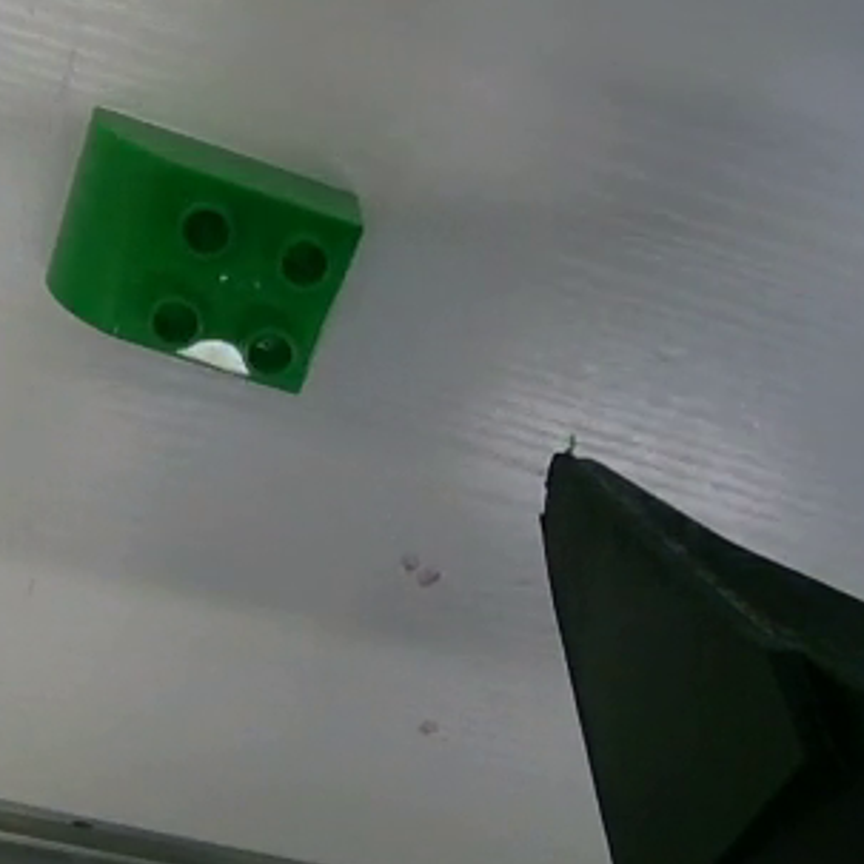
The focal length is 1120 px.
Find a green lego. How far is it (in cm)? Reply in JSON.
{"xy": [201, 252], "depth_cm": 17.5}
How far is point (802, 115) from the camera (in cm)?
19.0
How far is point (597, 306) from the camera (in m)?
0.203
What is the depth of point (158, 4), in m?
0.182
